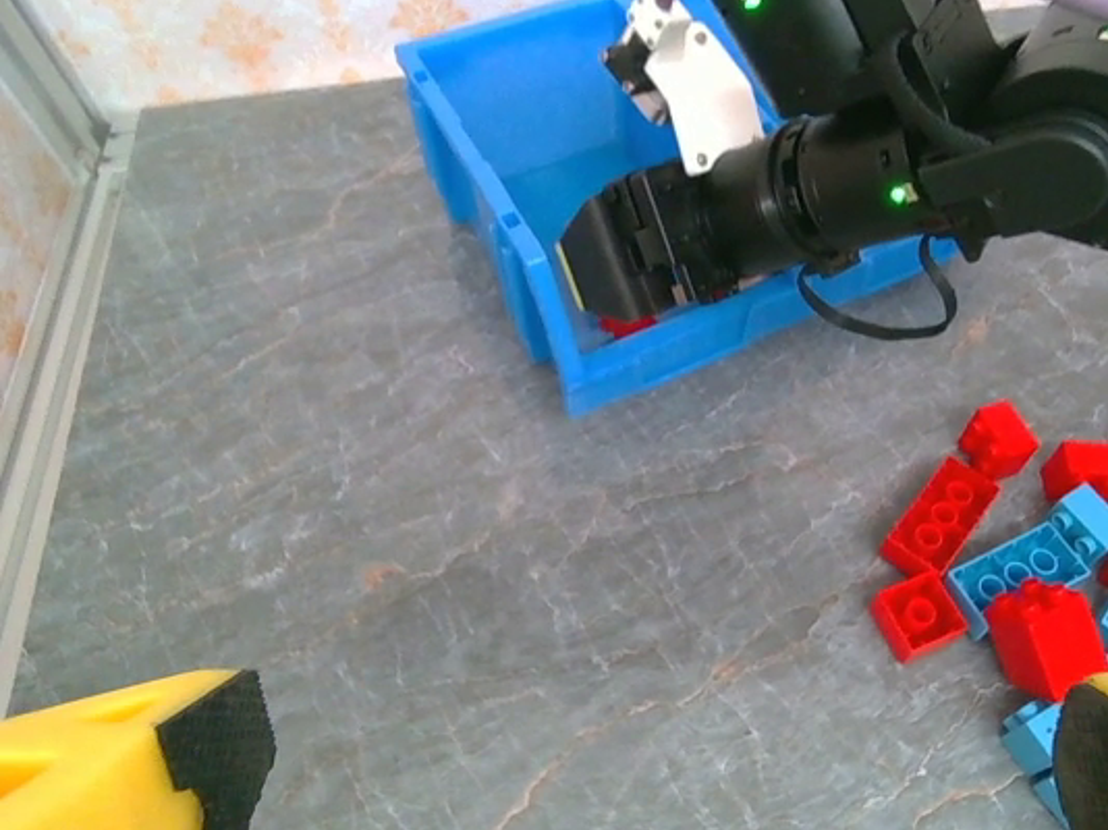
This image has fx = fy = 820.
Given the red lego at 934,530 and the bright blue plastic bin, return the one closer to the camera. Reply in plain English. The red lego sits closer.
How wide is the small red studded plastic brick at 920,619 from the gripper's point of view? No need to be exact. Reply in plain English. Around 38 millimetres across.
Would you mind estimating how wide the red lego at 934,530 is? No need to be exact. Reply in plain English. About 31 millimetres, judging by the image.
